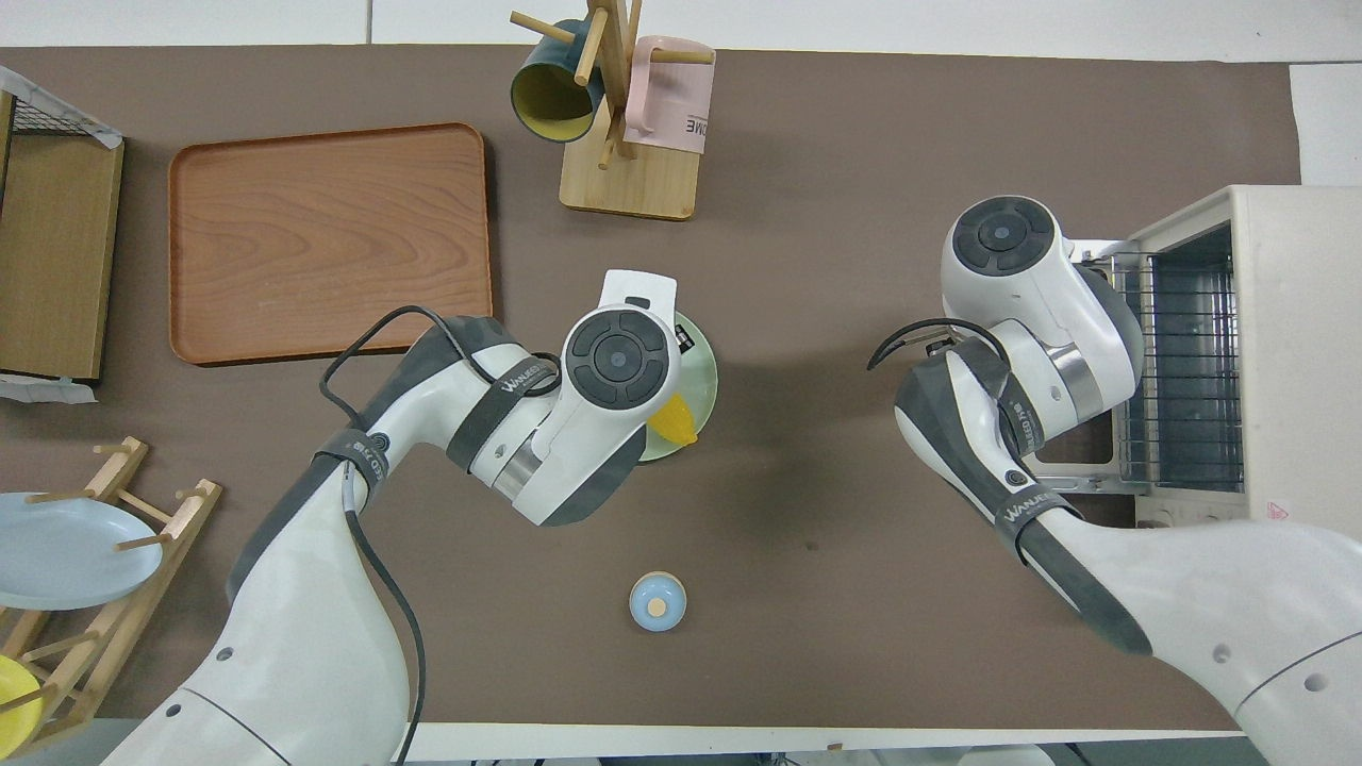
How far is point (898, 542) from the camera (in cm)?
84.0
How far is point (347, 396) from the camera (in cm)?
84.4
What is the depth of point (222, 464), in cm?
84.1
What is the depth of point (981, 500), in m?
0.502
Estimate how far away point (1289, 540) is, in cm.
37.7
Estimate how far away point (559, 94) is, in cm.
74.8
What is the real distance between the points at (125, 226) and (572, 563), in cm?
66.8
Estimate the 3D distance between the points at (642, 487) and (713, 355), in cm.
17.4
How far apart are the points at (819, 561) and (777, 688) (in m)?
0.149
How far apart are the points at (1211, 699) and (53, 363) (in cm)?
136.8
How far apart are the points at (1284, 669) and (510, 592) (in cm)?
69.3
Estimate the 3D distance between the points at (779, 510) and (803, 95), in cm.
50.0
